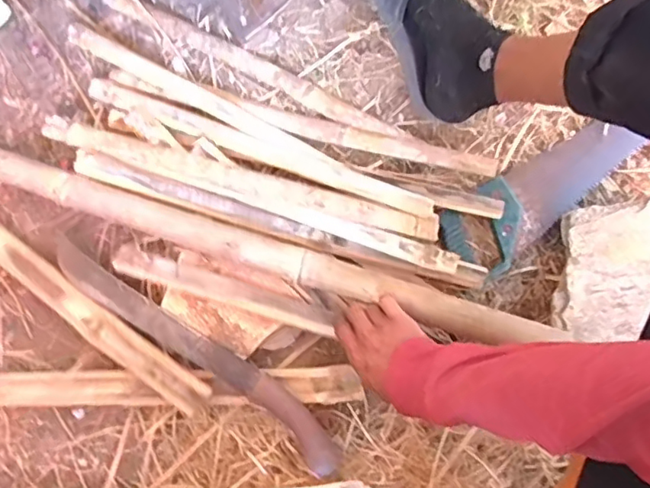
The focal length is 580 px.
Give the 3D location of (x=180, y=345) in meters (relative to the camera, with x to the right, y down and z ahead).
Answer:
(-0.166, 0.117, 0.666)

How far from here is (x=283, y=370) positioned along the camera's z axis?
0.674m

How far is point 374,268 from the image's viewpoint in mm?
679

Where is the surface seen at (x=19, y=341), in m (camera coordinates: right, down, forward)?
(-0.375, 0.120, 0.713)

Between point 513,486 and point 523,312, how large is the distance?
198 mm

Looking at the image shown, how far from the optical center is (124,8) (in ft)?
2.506

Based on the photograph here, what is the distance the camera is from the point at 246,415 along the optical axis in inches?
27.07

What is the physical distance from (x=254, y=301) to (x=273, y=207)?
11.1 centimetres

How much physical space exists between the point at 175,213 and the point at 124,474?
310mm

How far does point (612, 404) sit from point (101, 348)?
546 millimetres

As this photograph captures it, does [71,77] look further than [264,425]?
Yes

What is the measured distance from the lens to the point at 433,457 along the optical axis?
643 mm

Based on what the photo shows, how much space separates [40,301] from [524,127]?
63.3 cm

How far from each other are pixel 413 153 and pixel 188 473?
0.456 metres

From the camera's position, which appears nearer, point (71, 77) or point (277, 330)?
point (277, 330)

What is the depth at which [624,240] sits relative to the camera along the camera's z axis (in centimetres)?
64.6

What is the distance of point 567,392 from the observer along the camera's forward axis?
1.227ft

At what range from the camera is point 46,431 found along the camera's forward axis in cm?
68.8

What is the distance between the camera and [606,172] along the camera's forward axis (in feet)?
2.342

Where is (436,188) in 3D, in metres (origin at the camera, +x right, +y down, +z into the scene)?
(0.133, -0.067, 0.698)

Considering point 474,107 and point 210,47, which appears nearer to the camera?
point 474,107
